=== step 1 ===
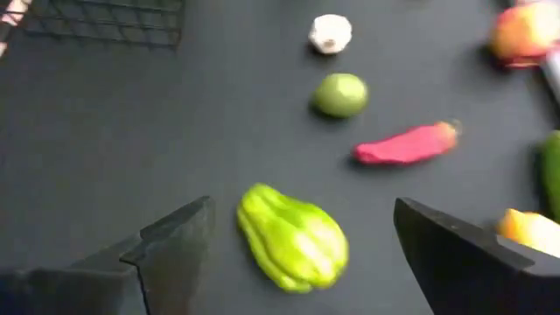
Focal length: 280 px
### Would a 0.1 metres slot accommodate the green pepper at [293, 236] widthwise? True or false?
true

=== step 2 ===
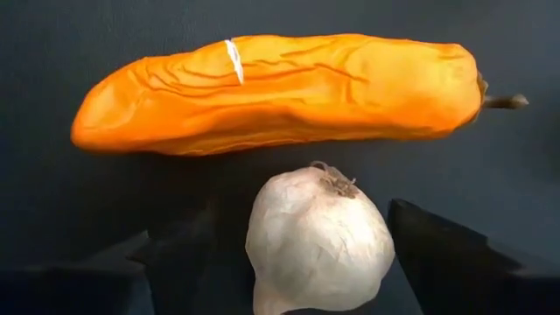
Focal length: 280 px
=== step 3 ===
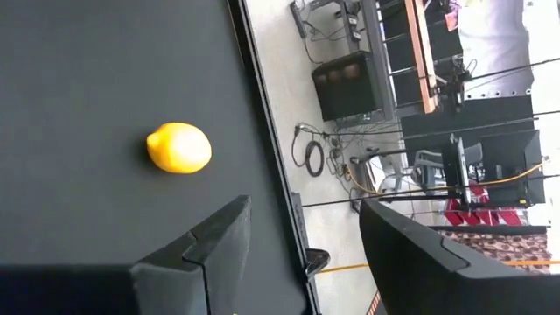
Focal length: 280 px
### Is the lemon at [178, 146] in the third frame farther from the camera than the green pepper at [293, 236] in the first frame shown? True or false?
true

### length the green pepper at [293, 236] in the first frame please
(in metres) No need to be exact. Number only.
0.10

